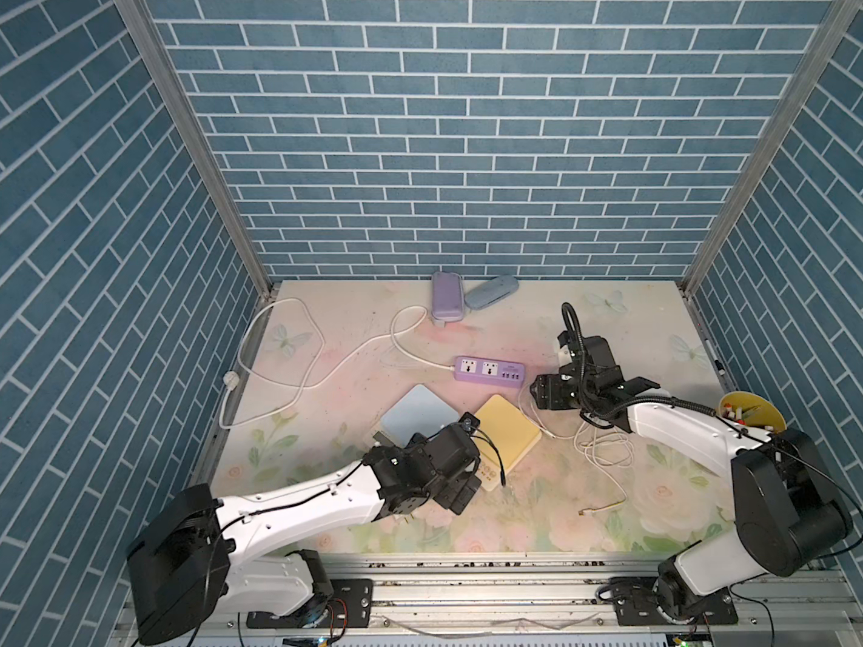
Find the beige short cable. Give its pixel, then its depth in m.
(620, 502), 0.860 m
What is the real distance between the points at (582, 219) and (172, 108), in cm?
90.7
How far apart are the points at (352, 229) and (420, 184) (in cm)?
22.2
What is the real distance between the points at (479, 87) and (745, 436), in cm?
74.5
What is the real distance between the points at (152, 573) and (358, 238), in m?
0.855
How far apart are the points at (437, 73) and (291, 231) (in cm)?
53.6
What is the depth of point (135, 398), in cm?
77.6
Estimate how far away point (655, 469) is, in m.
0.910
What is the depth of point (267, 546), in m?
0.460
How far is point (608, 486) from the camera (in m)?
0.887
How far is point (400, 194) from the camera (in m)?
1.049
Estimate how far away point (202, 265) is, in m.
0.985
